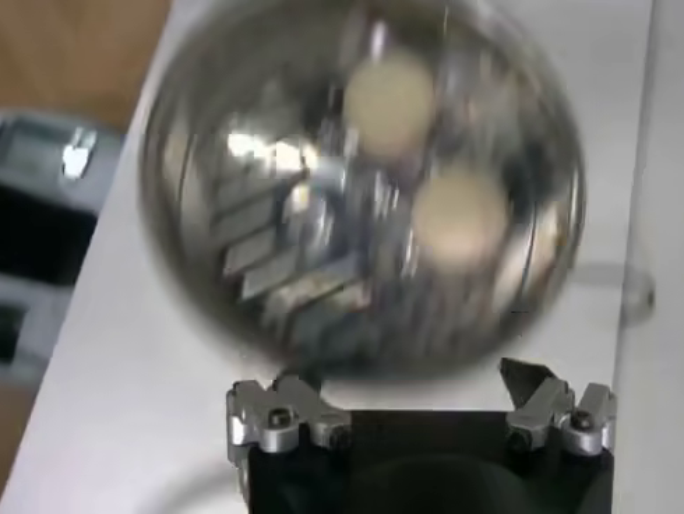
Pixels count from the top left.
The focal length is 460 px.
Input: Does the cream-white round bun at x=390, y=91 measure less than 0.2 meters from side to side? Return a boolean.
Output: true
Input: Compute the depth of the cream-white round bun at x=390, y=91 in camera coordinates. Give it in meters.
Output: From the viewpoint of this photo, the cream-white round bun at x=390, y=91 is 0.365 meters away.
